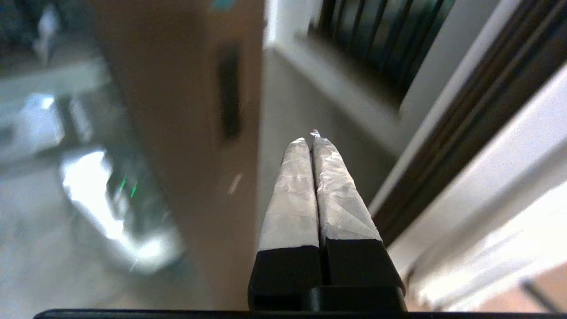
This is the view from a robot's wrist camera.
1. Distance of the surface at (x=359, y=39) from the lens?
Its depth is about 1.566 meters.
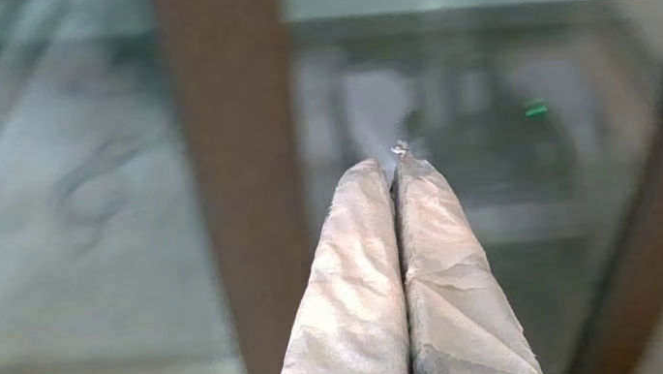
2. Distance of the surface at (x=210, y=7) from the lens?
Its depth is about 0.388 meters.
